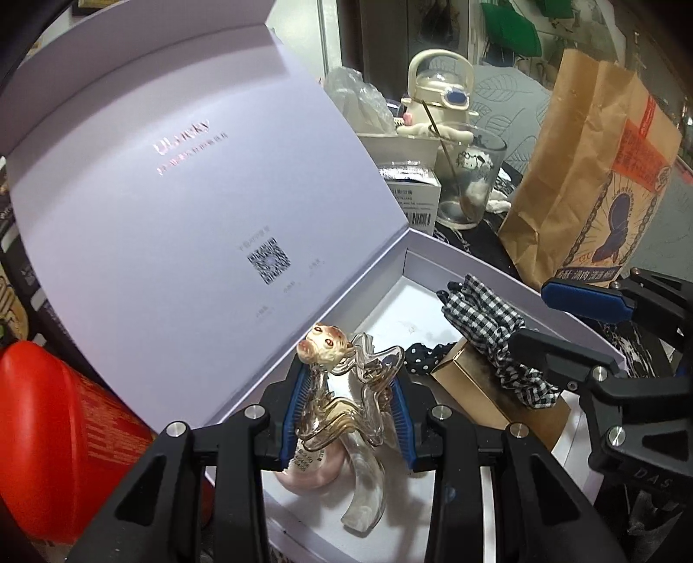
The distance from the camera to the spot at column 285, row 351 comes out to 144 mm.
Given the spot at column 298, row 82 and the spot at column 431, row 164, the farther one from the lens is the spot at column 431, row 164.
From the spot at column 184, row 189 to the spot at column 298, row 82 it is 114 mm.
